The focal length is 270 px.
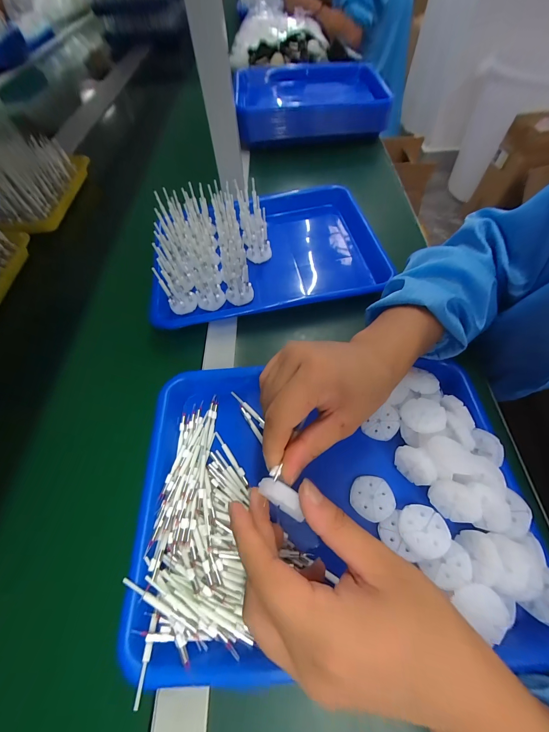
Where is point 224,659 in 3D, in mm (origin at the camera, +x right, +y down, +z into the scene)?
(-36, 213, 198)

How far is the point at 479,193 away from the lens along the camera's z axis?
136.1 centimetres

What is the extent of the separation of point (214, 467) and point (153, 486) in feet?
0.193

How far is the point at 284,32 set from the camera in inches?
30.80

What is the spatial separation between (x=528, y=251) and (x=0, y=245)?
0.701 meters

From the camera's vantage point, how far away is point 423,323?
253 millimetres

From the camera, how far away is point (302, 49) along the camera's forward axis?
809mm

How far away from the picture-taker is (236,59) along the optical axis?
0.839 meters

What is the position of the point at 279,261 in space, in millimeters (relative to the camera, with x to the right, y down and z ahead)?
(8, -162, 429)

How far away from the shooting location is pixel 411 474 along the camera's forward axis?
25.5 centimetres

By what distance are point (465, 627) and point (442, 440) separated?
0.435ft

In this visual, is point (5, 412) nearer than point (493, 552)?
No

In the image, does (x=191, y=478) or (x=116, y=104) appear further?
(x=116, y=104)

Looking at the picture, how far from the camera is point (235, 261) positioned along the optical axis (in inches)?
15.45

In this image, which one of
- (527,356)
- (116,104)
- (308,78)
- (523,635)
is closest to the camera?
(523,635)

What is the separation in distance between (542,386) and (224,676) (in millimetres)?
343

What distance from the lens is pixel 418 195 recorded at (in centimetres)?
117.2

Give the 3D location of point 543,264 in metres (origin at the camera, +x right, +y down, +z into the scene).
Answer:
(0.242, -0.091, 0.248)

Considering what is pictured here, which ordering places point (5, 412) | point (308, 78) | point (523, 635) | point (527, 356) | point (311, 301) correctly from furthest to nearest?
1. point (308, 78)
2. point (5, 412)
3. point (311, 301)
4. point (527, 356)
5. point (523, 635)

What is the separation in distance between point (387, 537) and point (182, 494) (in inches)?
7.32

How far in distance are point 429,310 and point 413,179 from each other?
44.41 inches

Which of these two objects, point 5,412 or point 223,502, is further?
point 5,412

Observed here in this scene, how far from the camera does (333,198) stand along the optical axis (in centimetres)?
47.8
